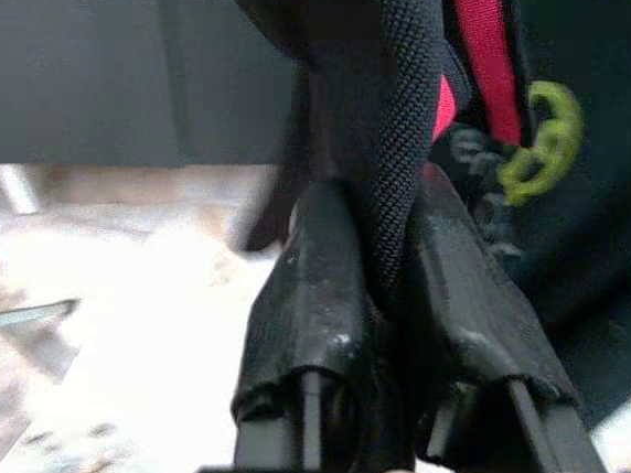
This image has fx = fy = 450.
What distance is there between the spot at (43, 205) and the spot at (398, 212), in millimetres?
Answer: Roughly 1150 mm in a straight line.
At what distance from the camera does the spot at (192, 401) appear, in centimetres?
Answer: Its depth is about 76.7 cm.
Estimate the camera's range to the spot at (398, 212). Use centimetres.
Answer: Maybe 6.5 cm.
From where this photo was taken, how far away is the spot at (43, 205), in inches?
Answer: 40.0 in from the camera.
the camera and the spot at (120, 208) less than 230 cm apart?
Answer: Yes
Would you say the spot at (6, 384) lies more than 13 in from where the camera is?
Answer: Yes
